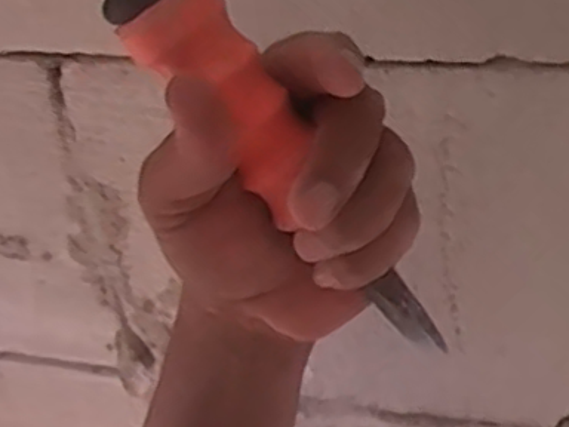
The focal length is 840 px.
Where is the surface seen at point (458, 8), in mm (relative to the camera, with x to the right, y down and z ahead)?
(67, -80, 317)

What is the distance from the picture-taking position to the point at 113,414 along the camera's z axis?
0.531m

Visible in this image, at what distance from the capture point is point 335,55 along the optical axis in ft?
0.786

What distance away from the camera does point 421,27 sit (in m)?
0.326

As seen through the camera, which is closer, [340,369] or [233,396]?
[233,396]

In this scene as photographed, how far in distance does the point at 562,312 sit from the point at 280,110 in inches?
6.92

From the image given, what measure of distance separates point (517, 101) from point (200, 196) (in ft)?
0.457

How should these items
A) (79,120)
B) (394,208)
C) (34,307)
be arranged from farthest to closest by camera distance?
(34,307) → (79,120) → (394,208)

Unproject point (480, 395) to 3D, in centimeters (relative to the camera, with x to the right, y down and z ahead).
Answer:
(9.9, 9.2, 42.0)

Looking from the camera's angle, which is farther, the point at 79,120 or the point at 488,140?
the point at 79,120

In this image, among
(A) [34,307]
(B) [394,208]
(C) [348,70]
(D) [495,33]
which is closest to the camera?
(C) [348,70]

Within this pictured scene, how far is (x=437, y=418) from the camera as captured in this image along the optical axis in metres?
0.441

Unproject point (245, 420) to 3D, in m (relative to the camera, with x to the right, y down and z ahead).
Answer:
(-0.016, 0.085, 0.353)

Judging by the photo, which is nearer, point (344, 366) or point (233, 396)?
point (233, 396)

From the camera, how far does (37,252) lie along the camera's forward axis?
1.528 feet

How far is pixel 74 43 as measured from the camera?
0.390 m

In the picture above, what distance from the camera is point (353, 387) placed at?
452mm

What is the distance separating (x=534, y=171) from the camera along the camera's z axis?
34.3 cm

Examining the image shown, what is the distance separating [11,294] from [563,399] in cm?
30.7

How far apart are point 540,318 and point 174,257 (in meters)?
0.177

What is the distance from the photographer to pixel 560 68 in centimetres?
31.7

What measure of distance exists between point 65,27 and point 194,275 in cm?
15.2

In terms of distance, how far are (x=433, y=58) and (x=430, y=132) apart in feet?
0.106
